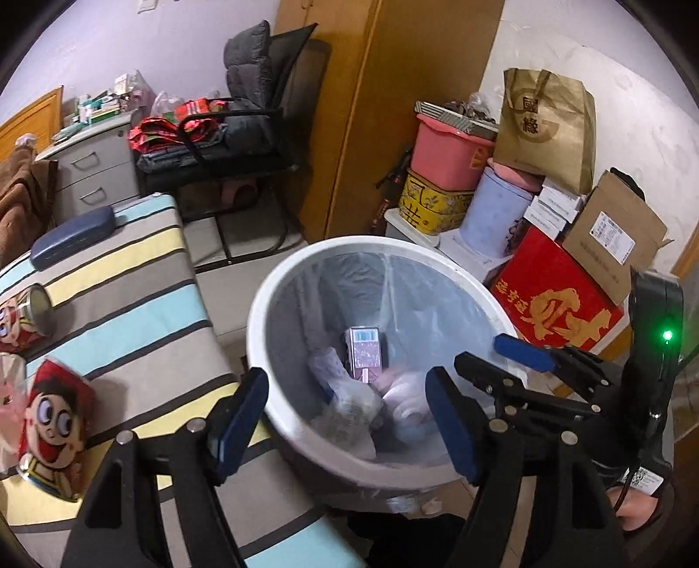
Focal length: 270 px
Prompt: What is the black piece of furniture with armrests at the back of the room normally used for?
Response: Sitting on

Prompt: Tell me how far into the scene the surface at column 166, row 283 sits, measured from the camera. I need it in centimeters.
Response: 19.9

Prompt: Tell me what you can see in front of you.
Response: I see a cluttered room with a table under a striped cover holding red cans, a white bin with a plastic liner and some rubbish in it, a black chair near grey drawers, and stacked buckets, boxes and a paper bag on the right, with a black gripper in the foreground.

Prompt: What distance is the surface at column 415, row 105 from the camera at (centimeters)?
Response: 64.7

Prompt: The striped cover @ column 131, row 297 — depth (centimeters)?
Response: 18.0

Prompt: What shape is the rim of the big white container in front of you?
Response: Its rim is round.

